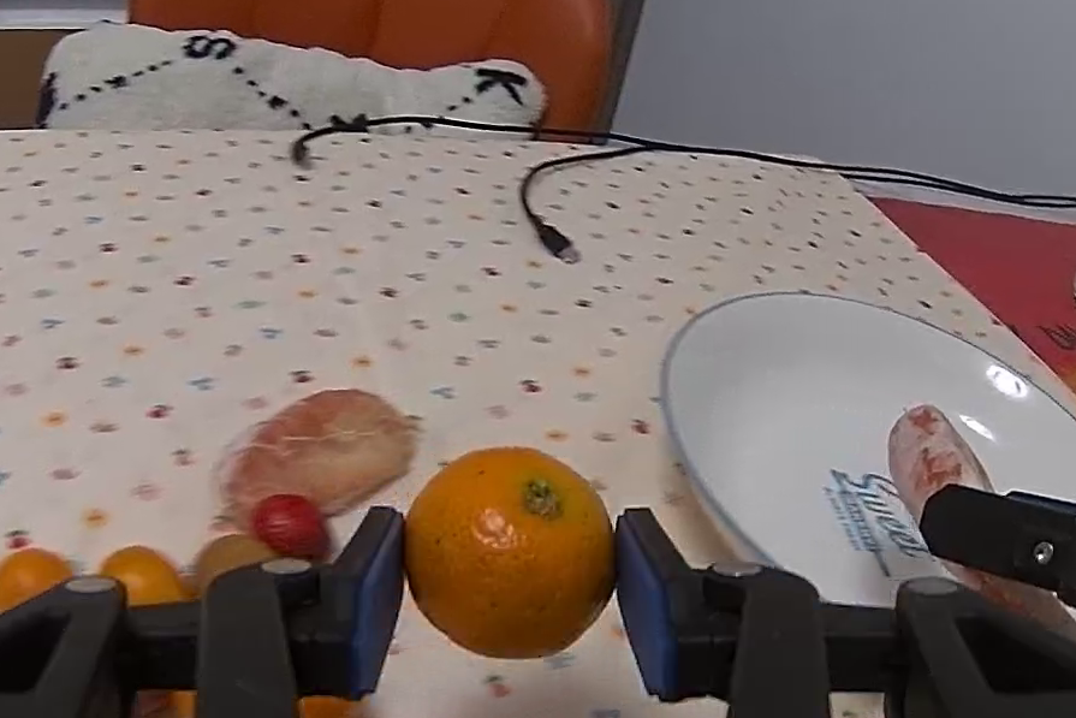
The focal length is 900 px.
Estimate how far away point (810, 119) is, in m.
1.370
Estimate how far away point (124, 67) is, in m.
0.742
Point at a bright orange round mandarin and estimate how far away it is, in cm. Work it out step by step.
Location: (510, 555)
Endpoints: (509, 447), (509, 659)
Size in the image = 659 - 447 = 212 px
Real size ≈ 3.6 cm
Depth = focal length * real size / size in the image = 900 * 3.6 / 212 = 15.3 cm
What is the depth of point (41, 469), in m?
0.256
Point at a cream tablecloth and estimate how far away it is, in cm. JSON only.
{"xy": [45, 296], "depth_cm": 33.3}
